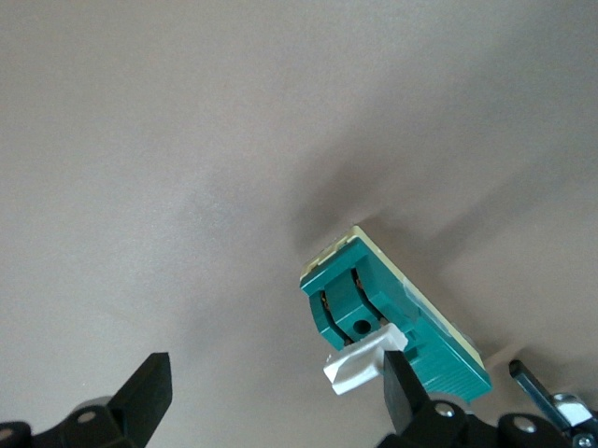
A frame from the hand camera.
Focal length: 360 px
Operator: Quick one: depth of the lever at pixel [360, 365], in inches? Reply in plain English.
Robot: The lever at pixel [360, 365] lies at roughly 6.3 inches from the camera.
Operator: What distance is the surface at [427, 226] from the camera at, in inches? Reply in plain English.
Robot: The surface at [427, 226] lies at roughly 8.0 inches from the camera.
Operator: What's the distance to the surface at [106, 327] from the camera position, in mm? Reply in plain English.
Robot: The distance between the lens and the surface at [106, 327] is 265 millimeters.
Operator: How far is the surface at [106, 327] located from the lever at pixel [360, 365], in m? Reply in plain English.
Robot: From the surface at [106, 327] to the lever at pixel [360, 365] it is 0.201 meters.
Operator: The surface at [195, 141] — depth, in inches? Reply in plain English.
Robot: The surface at [195, 141] has a depth from the camera of 8.0 inches.
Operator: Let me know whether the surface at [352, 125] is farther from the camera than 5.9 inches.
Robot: yes
